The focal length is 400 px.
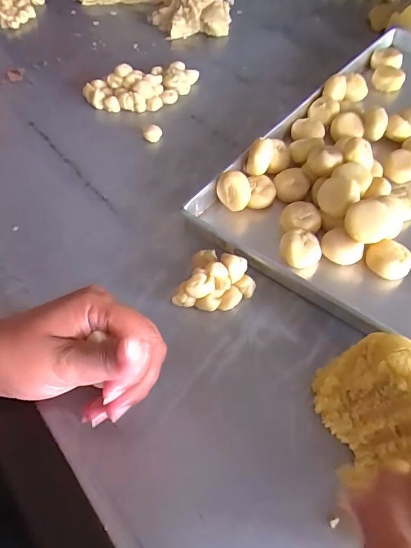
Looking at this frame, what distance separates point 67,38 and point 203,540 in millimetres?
818

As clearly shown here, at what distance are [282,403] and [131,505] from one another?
12.7 centimetres

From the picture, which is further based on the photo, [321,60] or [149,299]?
[321,60]

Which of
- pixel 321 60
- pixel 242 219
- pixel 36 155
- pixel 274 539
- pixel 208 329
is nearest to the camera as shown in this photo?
pixel 274 539

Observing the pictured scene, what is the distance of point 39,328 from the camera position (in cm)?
24.0

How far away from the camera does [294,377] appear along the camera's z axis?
12.44 inches

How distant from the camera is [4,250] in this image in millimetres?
391

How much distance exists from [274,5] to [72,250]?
29.08 inches

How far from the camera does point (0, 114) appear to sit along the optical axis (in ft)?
1.79

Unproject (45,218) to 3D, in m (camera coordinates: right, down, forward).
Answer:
(-0.168, -0.059, 0.420)

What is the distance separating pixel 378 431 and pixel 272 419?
2.85 inches

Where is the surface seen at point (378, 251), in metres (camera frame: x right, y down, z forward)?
(0.159, -0.021, 0.368)

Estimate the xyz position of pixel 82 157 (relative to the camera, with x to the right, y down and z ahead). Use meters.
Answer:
(-0.147, -0.139, 0.477)

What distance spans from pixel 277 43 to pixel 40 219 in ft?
1.57

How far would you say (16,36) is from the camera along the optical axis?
0.76 meters

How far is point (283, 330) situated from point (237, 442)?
0.10 metres

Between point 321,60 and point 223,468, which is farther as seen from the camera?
point 321,60

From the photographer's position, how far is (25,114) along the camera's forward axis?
0.53 m

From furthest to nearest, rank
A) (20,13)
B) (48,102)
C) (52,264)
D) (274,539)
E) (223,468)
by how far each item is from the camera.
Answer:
1. (20,13)
2. (48,102)
3. (52,264)
4. (223,468)
5. (274,539)

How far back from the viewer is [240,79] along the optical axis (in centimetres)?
59.8

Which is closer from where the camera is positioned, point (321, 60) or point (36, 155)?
point (36, 155)

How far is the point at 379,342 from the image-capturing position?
277 millimetres

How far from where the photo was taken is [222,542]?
24.8 cm
